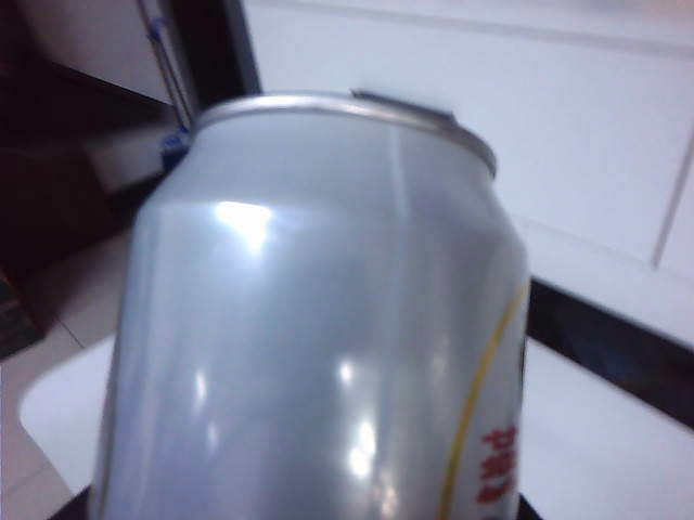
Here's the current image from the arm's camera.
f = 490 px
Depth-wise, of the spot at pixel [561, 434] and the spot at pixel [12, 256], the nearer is the spot at pixel [561, 434].
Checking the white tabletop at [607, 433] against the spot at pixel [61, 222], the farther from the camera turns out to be the spot at pixel [61, 222].
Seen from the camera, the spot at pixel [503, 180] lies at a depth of 53.8 cm.
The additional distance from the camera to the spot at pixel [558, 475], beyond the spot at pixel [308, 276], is 36.7 cm.
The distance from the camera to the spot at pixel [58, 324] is 180.1 cm.
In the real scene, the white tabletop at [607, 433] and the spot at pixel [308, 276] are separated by 49.1 cm, point to point.
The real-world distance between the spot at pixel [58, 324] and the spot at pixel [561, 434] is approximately 184.1 cm.
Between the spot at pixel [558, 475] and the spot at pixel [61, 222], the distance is 215.5 cm.
